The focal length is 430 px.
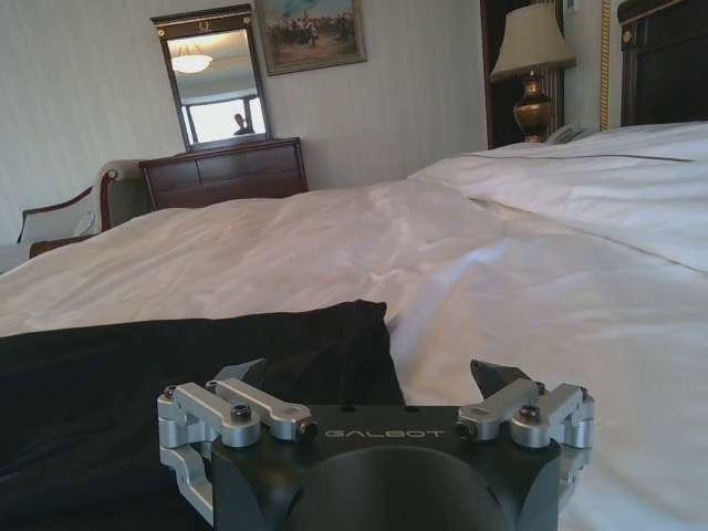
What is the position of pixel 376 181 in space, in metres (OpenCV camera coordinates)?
(0.227, -0.747, 3.693)

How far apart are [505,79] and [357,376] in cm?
251.1

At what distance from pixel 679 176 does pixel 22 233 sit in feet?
14.060

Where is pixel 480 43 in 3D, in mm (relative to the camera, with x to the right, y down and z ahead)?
(1054, -1827, 3473)

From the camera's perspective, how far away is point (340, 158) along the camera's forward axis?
363.8 cm

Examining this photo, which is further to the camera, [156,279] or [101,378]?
[156,279]

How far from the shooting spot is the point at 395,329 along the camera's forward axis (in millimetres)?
430

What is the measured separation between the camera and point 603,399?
0.931 ft

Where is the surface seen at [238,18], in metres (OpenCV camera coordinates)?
(-0.845, -1.906, 3.252)

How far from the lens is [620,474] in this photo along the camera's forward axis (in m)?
0.232

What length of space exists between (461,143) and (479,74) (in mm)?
557

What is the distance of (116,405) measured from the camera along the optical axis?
34.3cm

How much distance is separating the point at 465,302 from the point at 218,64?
3513 millimetres

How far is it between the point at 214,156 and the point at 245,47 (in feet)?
3.134

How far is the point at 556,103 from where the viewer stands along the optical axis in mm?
2482

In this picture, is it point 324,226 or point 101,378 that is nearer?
point 101,378

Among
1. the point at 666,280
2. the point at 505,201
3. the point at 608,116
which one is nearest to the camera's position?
the point at 666,280

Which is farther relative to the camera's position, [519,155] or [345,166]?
[345,166]

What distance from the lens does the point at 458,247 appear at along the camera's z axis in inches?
25.75

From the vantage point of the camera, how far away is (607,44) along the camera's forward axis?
6.716ft

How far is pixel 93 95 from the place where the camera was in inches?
131.95

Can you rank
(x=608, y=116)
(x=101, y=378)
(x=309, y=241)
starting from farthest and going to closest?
(x=608, y=116), (x=309, y=241), (x=101, y=378)

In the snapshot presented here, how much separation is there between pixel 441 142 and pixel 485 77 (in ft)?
1.933
